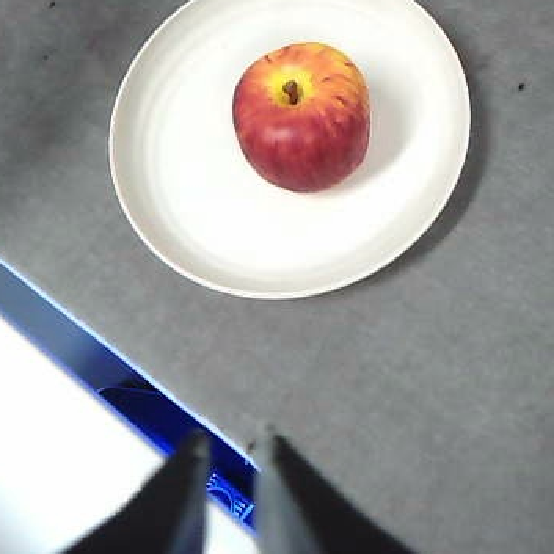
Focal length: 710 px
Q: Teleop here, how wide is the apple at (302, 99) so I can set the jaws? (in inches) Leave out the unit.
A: 2.7
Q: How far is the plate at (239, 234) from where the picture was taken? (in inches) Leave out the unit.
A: 15.8
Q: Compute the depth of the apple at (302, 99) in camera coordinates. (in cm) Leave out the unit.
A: 35.0
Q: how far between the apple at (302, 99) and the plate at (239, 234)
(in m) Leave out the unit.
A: 0.086
